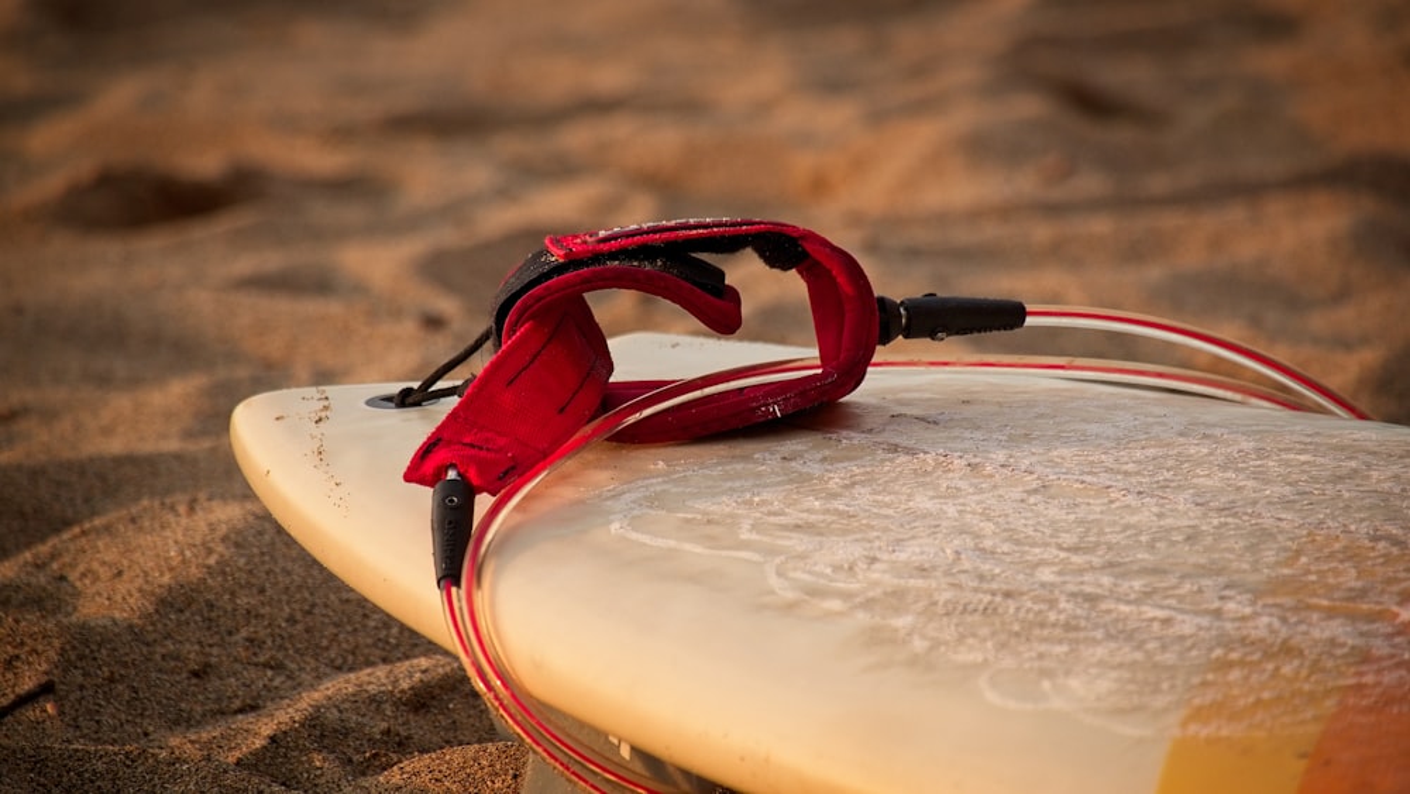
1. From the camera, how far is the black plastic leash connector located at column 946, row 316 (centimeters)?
That's 81.0 centimeters.
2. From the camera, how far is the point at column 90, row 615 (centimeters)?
That's 90.7 centimeters.
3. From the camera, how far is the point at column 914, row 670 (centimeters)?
That's 62.6 centimeters.
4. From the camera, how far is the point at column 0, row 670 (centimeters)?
That's 86.0 centimeters.
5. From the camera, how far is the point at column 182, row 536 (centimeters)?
That's 98.7 centimeters.
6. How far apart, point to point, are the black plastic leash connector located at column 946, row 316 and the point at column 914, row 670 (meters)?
My estimate is 0.220 meters.
